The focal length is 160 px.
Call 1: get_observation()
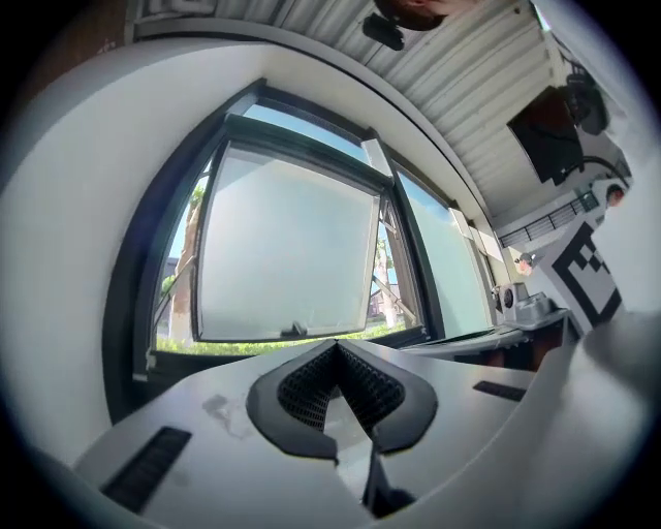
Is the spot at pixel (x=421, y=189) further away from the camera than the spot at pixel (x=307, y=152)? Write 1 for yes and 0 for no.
1

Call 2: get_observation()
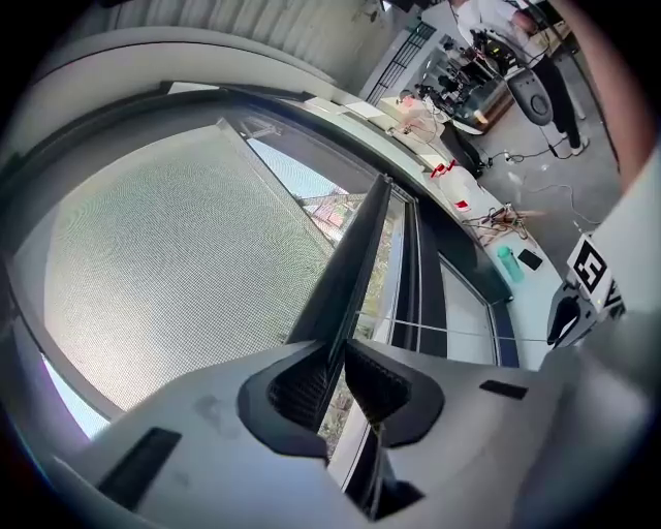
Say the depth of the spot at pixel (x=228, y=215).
Maybe 15.4 in.

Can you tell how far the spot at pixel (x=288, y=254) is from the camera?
20.3 in from the camera.

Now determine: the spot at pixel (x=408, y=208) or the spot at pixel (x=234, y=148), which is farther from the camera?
The more distant is the spot at pixel (x=234, y=148).

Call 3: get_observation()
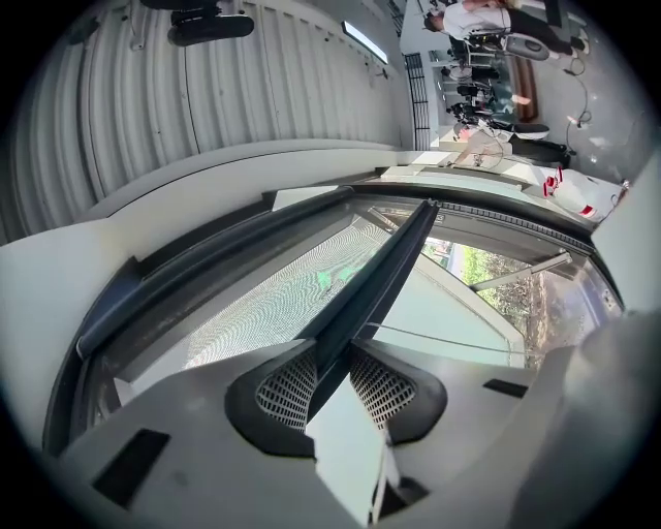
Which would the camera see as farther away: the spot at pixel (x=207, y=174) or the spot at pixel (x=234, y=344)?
The spot at pixel (x=207, y=174) is further away.

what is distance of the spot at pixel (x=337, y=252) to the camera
18.0 in.

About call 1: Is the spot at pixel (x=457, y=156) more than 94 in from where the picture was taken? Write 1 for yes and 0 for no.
0

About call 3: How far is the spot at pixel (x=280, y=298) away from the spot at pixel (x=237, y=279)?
roughly 4.0 in

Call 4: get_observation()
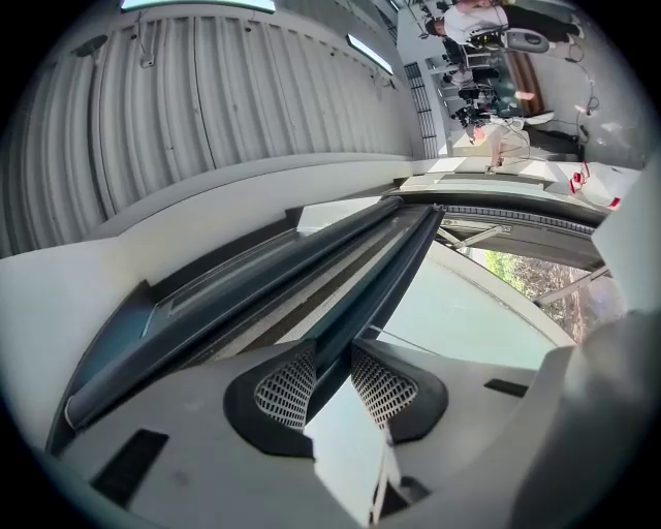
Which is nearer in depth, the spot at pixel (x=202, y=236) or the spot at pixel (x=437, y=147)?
The spot at pixel (x=202, y=236) is the nearer one.

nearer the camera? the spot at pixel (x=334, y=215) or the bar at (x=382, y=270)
The bar at (x=382, y=270), I think.

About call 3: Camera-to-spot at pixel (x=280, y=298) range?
Around 13.1 in.

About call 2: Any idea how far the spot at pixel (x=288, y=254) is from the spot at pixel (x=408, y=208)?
I'd say 15.4 in.

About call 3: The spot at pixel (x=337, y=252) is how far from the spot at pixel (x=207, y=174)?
~35.6 in

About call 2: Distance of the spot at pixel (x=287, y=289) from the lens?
I'd estimate 18.8 in.

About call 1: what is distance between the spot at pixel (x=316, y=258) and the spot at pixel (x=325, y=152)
About 18.5 in apart.

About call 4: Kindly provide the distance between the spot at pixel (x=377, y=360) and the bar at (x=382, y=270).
I'd say 3.6 in.

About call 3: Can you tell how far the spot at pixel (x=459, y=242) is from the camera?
15.2 in, roughly.

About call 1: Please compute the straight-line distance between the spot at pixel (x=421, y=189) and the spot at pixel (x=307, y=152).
roughly 55.2 in

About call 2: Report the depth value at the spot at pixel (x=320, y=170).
Looks like 18.3 in.

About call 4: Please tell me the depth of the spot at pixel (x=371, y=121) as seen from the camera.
Estimated at 71.6 in.

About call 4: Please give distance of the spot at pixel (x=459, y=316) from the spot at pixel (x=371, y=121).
Looks like 107.7 in.

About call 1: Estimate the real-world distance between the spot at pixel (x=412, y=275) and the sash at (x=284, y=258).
It's about 21.3 in.

